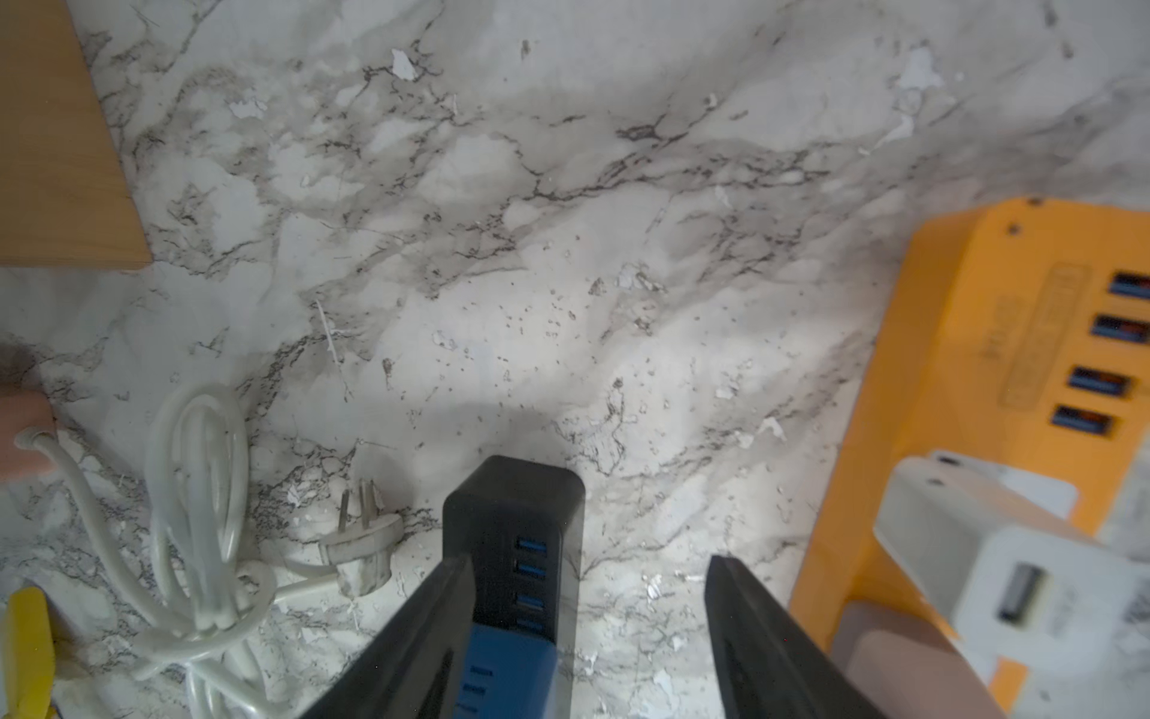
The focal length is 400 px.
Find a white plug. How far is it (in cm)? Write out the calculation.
Position in the image: (357, 547)
Edges: (323, 561), (399, 516)
Apparent size = sqrt((399 - 323)^2 + (561 - 516)^2) = 88 px
Actual size: about 4.1 cm
Distance = focal length * actual size / apparent size = 400 * 4.1 / 88 = 18.6 cm
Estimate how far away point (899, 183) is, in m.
0.127
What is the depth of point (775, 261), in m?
0.140
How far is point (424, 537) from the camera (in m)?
0.196
